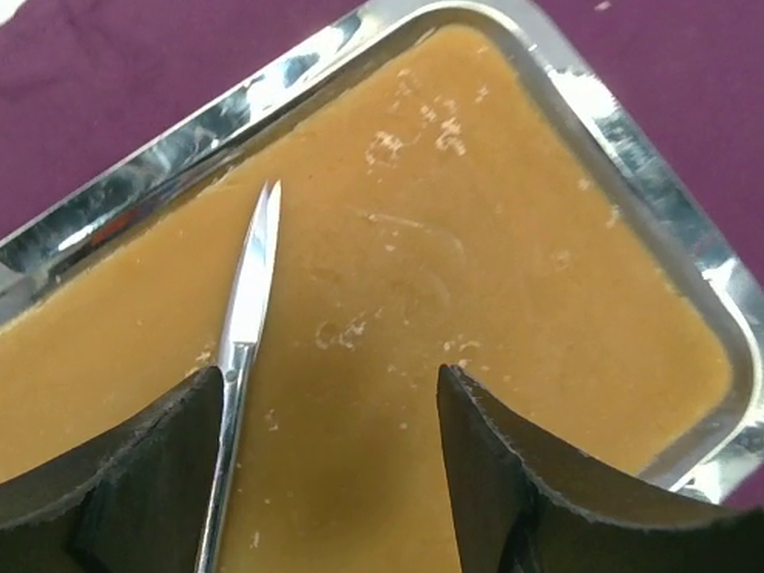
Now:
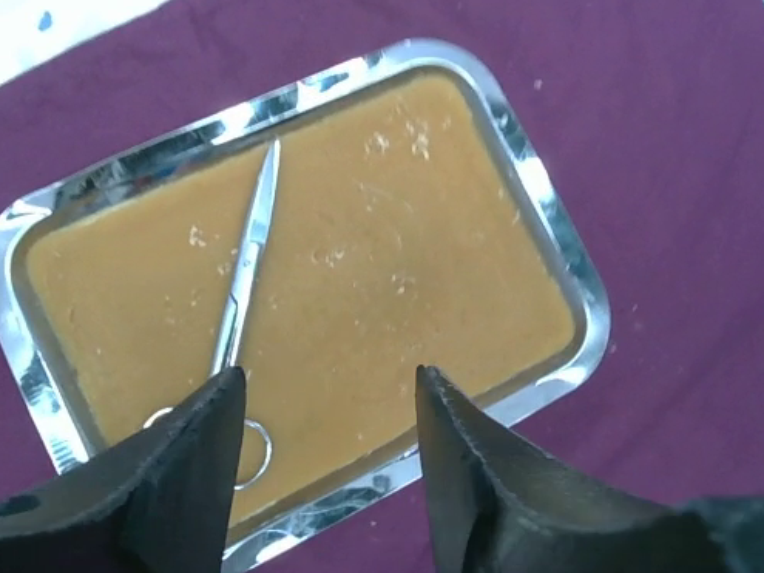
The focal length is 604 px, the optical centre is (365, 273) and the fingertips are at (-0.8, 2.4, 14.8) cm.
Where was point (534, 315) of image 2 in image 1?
[667, 359]
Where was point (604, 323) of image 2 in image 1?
out of view
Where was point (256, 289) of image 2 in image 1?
[247, 408]
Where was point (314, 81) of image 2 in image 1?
[269, 73]
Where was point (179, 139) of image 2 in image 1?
[79, 206]
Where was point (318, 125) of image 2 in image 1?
[290, 137]
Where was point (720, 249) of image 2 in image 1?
out of view
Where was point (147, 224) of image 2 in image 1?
[60, 340]
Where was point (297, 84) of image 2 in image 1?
[244, 84]
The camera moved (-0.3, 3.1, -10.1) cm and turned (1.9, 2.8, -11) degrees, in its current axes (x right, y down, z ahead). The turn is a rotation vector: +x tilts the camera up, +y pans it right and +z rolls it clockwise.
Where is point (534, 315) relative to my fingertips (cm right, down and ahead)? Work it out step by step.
Match in image 1: (667, 359)
Lens distortion: small
Corrected for the turn = (667, 359) rotated by (-1.9, -2.8, 11) degrees = (610, 430)
Shift in y = 430 − 315 = 115 px
Pixels from centre = 430 − 273 = 157 px
Depth = (focal length × move down − pixels from centre × move ahead) ÷ shift = (604 × 3.1 − 157 × (-10.1)) ÷ 115 = (1872.4 − (-1585.7)) ÷ 115 = 3458.1 ÷ 115 = 30.1 cm
Right of the camera = (x − centre x) × depth ÷ focal length = (534 − 365) × 30.1 ÷ 604 = 8.4 cm
Down from the camera = (y − centre y) × depth ÷ focal length = (315 − 273) × 30.1 ÷ 604 = 2.1 cm
From the fingertips = (right, down, depth) − fingertips = (8.4, 2.1, 30.1) − (-0.8, 2.4, 14.8) = (9.2, -0.3, 15.3) cm
Between the fingers? no
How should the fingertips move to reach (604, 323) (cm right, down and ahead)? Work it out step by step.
Match in image 1: out of view, so can't triangulate
Depth by eye ≈ 29.4 cm
Right of the camera = (x − centre x) × depth ÷ focal length = (604 − 365) × 29.4 ÷ 604 = 11.6 cm
Down from the camera = (y − centre y) × depth ÷ focal length = (323 − 273) × 29.4 ÷ 604 = 2.4 cm
From the fingertips = (right, down, depth) − fingertips = (11.6, 2.4, 29.4) − (-0.8, 2.4, 14.8) = (12.4, 0.0, 14.6) cm
Between the fingers? no
